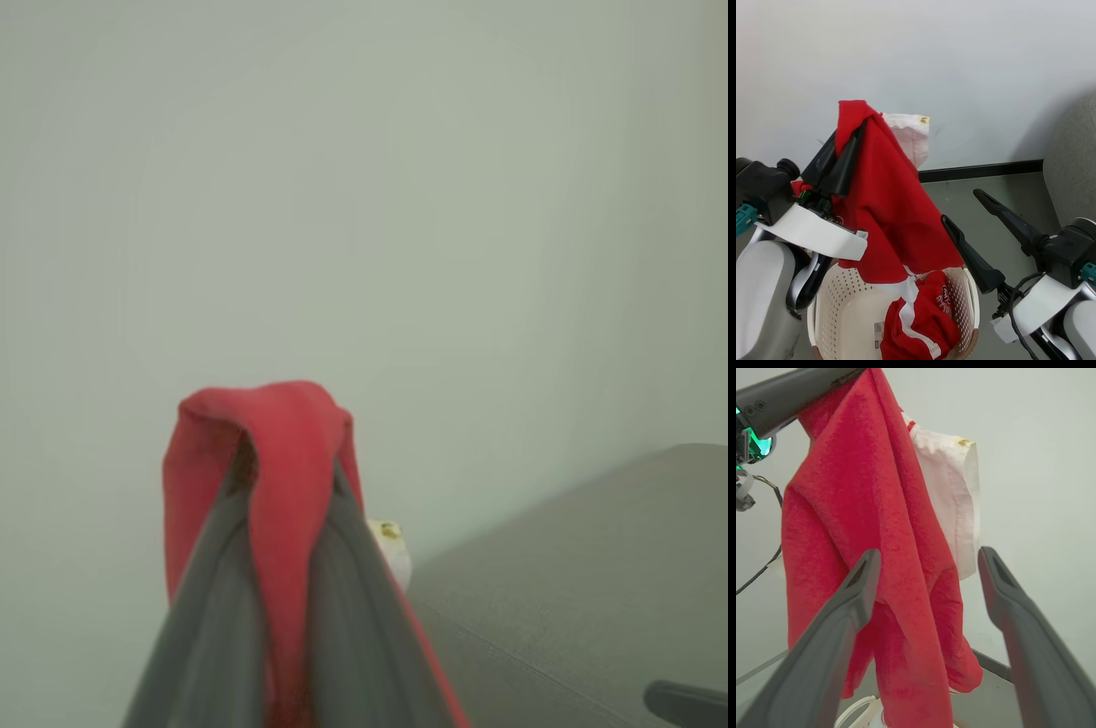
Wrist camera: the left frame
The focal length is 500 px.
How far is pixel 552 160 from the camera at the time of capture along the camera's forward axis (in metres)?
0.872

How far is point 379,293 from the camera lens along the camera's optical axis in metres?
0.662

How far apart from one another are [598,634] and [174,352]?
1.750 feet

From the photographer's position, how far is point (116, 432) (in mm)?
464

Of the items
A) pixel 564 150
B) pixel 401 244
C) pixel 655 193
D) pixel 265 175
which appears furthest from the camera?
pixel 655 193

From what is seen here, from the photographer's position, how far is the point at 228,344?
533mm

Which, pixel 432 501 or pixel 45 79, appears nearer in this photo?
pixel 45 79

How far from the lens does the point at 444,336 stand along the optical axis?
746 millimetres

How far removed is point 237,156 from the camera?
51.7cm

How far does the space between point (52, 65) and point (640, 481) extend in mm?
1080

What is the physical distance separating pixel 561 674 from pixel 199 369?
0.481 metres

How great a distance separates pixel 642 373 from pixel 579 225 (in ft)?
1.279

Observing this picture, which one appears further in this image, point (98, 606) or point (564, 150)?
point (564, 150)

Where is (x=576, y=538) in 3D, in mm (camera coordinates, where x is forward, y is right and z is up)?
(758, 301, -250)

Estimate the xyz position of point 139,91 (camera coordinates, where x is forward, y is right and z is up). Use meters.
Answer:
(0.445, -0.215, 0.265)

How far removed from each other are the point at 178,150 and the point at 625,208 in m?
0.902

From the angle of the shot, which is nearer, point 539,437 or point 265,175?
point 265,175

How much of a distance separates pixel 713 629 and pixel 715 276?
1079 mm

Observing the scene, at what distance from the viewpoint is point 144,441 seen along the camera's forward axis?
1.581ft

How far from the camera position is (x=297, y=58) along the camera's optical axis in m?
0.550

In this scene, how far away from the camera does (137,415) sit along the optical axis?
18.73 inches

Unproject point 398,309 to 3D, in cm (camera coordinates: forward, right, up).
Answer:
(68.8, 4.6, 7.3)

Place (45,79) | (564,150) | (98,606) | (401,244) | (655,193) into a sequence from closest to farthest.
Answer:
(45,79) < (98,606) < (401,244) < (564,150) < (655,193)
